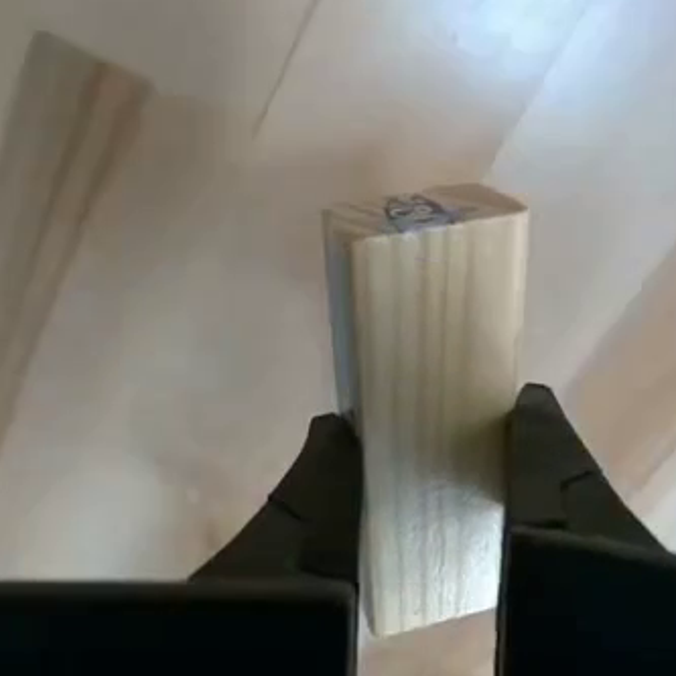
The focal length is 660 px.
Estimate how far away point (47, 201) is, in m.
0.129
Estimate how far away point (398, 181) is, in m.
0.129
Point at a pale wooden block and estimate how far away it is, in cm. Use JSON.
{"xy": [427, 250], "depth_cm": 9.0}
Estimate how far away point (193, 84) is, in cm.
12.1
